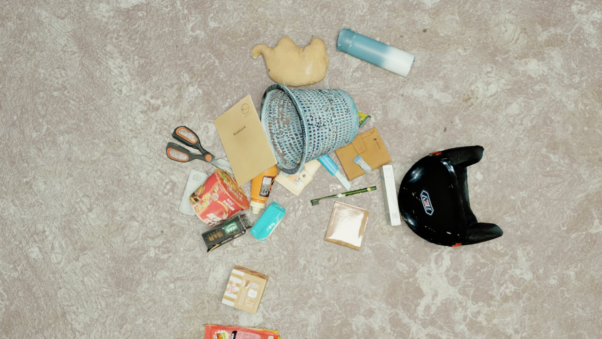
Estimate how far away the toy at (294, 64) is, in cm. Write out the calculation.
Edge pixels: (250, 55), (329, 59)
Physical size across the line of sight ≈ 21.8 cm
Size in pixels = √((329 − 250)² + (59 − 55)²) = 79 px
Focal length ≈ 430 px
Depth = focal length × physical size ÷ size in pixels = 430 × 21.8 ÷ 79 = 118.7 cm
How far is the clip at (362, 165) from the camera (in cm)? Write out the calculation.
Edge pixels: (355, 156), (370, 171)
Physical size across the line of sight ≈ 5.7 cm
Size in pixels = √((370 − 355)² + (171 − 156)²) = 21 px
Depth = focal length × physical size ÷ size in pixels = 430 × 5.7 ÷ 21 = 116.7 cm
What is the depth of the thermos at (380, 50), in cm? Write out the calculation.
Edge pixels: (337, 37), (411, 67)
Physical size across the line of sight ≈ 21.9 cm
Size in pixels = √((411 − 337)² + (67 − 37)²) = 80 px
Depth = focal length × physical size ÷ size in pixels = 430 × 21.9 ÷ 80 = 117.7 cm
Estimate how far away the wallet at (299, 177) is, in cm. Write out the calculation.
Edge pixels: (316, 159), (289, 191)
Physical size across the line of sight ≈ 11.7 cm
Size in pixels = √((316 − 289)² + (191 − 159)²) = 42 px
Depth = focal length × physical size ÷ size in pixels = 430 × 11.7 ÷ 42 = 119.8 cm
